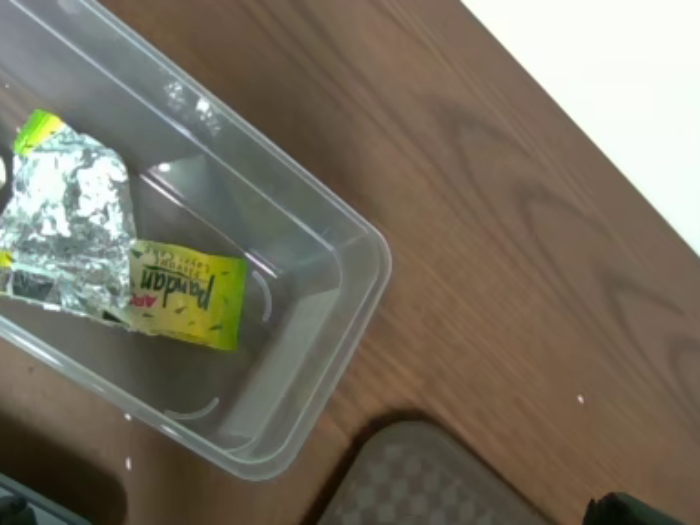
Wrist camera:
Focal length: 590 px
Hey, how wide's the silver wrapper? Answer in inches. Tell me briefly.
2.5 inches
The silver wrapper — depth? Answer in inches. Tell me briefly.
I'd say 11.7 inches.
